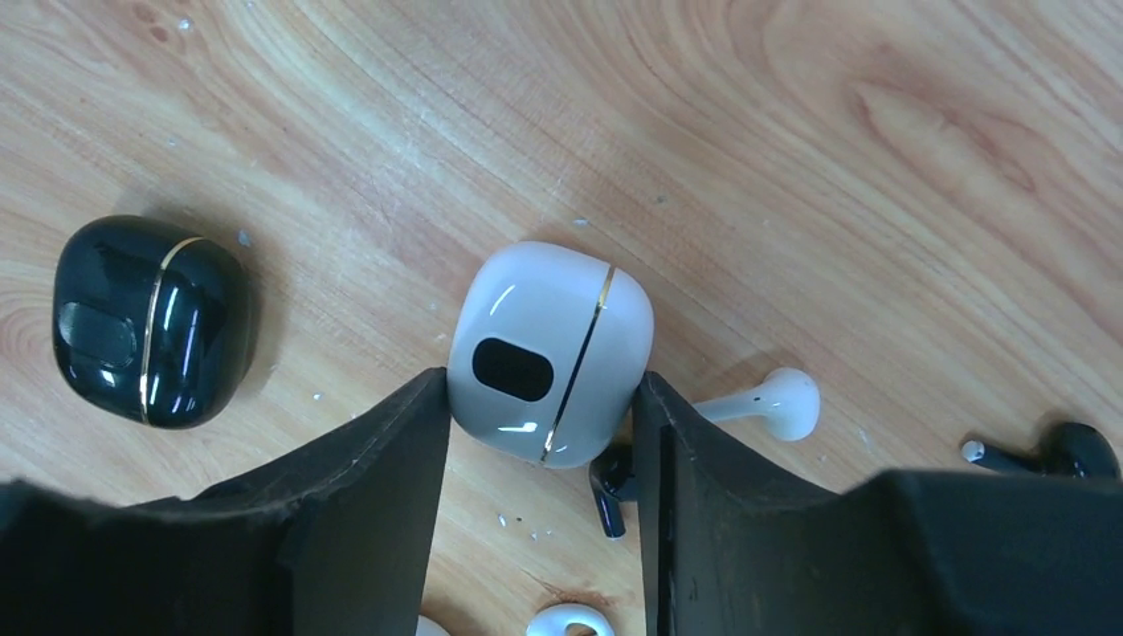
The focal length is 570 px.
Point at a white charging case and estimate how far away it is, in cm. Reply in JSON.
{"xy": [555, 327], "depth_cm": 12.4}
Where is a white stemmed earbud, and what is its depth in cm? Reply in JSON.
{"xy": [781, 400], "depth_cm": 13.7}
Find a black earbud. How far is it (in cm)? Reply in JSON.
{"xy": [1074, 453], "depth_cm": 13.9}
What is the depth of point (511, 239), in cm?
14.3
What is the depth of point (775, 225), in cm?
13.6
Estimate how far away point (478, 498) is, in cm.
16.8
